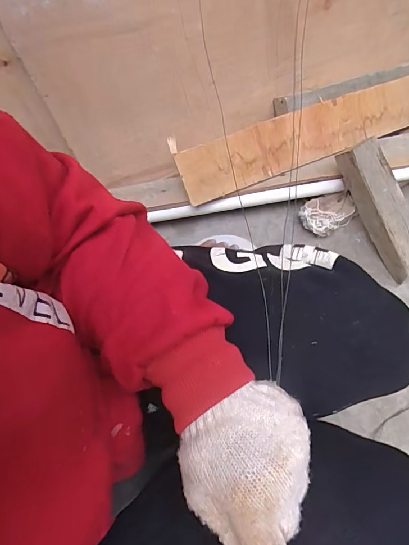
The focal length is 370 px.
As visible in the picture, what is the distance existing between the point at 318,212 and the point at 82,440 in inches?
18.97

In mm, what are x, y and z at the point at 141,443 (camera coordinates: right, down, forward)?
(-50, 140, 320)

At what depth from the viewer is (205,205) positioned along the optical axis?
0.603 m

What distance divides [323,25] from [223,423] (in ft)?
2.000

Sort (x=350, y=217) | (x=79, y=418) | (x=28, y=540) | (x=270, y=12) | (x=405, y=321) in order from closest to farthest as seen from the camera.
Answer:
1. (x=28, y=540)
2. (x=79, y=418)
3. (x=405, y=321)
4. (x=270, y=12)
5. (x=350, y=217)

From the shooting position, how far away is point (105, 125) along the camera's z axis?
0.566m

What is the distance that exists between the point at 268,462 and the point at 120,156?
50.6 centimetres

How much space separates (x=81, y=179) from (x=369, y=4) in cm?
57.2

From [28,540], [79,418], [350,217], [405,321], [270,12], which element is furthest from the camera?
[350,217]

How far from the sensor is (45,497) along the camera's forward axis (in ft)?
0.749

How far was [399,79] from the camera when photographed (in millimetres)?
587

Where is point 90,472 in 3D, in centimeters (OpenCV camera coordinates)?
(-7.4, 13.3, 26.6)

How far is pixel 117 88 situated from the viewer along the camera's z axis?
1.761ft

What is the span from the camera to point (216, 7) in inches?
20.28

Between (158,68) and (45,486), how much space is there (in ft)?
1.717

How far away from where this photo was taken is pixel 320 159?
0.600 metres

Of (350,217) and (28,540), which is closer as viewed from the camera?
(28,540)

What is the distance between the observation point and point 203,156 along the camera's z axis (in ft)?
1.814

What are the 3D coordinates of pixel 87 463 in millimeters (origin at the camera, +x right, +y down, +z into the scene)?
(-76, 127, 265)

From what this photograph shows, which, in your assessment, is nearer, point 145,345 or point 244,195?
point 145,345

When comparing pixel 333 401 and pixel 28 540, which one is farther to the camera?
pixel 333 401

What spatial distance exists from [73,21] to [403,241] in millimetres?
551

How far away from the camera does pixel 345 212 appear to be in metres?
0.594
